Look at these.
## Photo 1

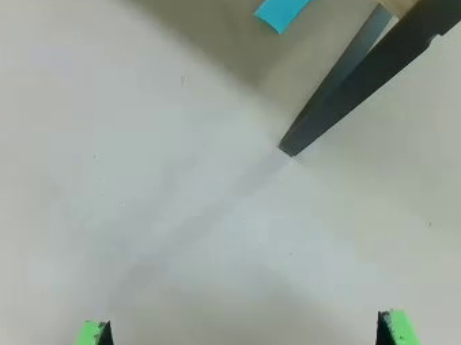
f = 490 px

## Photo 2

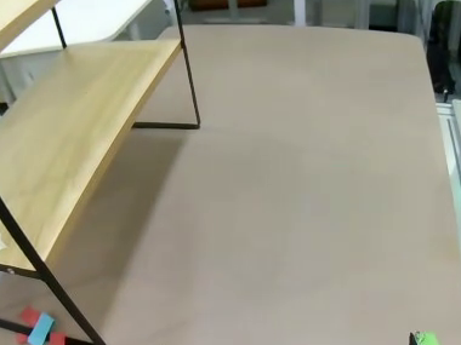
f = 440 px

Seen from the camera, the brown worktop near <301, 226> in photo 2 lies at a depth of 21.6 in.
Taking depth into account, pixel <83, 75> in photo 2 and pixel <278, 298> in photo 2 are 15.5 in apart.
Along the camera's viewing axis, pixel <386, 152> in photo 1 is 10.9 in out.
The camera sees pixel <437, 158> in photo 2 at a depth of 24.2 in.
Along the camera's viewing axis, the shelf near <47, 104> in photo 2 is 21.1 in out.
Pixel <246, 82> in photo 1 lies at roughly 10.8 in from the camera.
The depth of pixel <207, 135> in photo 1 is 10.4 in.
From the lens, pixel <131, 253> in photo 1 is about 9.8 in away.
